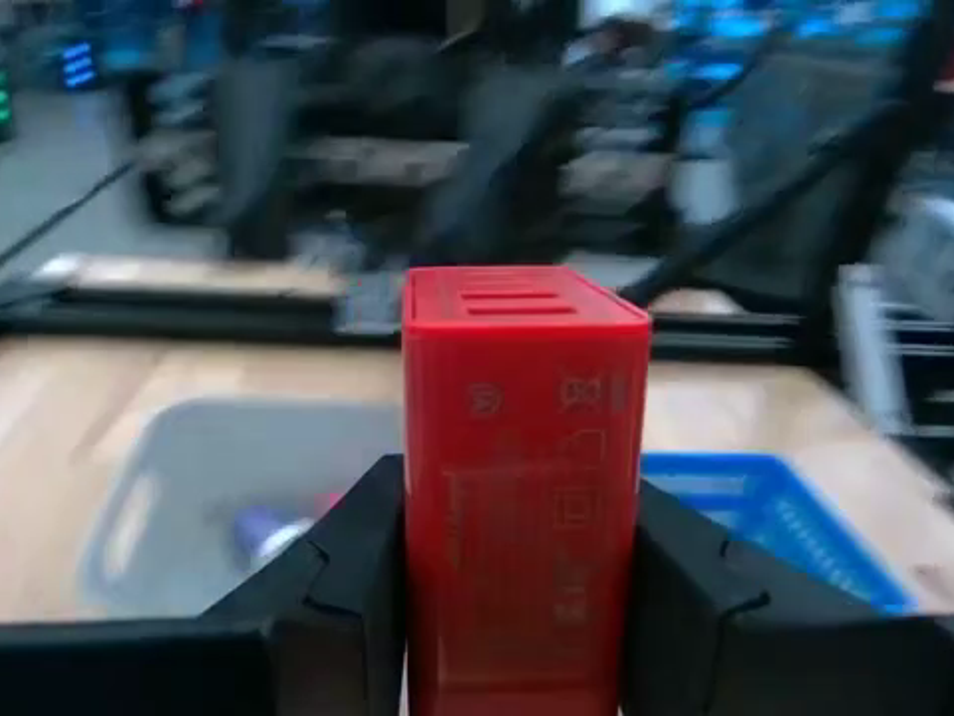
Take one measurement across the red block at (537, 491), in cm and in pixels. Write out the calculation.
Real size ≈ 2.6 cm
Edges: (408, 491), (635, 491)
Apparent size = 635 − 408 = 227 px
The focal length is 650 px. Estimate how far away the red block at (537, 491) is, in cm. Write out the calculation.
Distance = focal length × real size / apparent size = 650 × 2.6 / 227 = 7.4 cm
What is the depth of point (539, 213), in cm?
19.4
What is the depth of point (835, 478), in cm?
46.3
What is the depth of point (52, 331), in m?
0.522
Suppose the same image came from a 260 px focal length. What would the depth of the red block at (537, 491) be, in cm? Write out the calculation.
Distance = focal length × real size / apparent size = 260 × 2.6 / 227 = 3.0 cm
